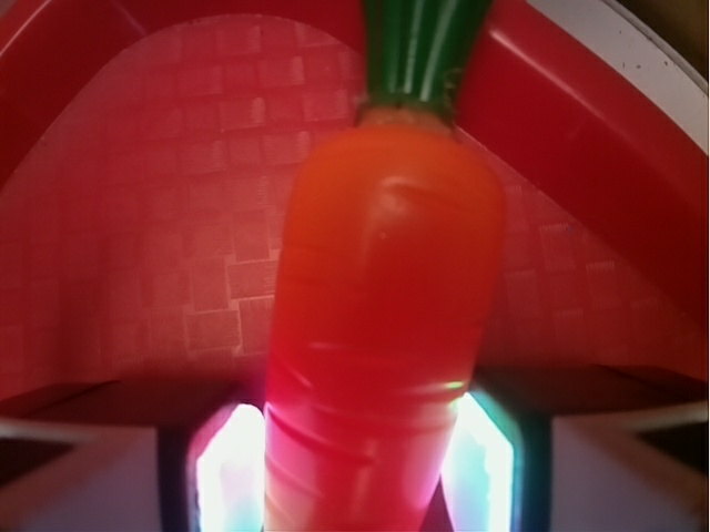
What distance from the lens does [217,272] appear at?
0.071 meters

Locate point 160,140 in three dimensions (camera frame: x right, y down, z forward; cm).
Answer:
(-3.7, -2.7, 7.5)

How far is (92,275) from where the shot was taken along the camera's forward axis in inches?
2.82

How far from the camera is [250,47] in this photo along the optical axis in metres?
0.077

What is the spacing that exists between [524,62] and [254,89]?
51 mm

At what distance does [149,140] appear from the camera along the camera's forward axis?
0.245 ft

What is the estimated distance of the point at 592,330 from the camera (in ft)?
0.225

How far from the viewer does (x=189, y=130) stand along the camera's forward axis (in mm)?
75

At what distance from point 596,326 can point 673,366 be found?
0.020 m

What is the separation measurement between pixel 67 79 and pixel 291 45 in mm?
49

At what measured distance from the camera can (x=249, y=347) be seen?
0.070 meters

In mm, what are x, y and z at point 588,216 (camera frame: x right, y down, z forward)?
(49, -11, 69)

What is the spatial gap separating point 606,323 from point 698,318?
0.021 metres

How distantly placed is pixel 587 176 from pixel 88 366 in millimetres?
101

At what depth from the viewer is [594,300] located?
0.227 feet

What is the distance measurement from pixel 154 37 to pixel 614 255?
4.27 inches

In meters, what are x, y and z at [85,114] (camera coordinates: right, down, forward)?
(-0.055, -0.034, 0.075)

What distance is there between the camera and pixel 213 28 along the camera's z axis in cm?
7.7
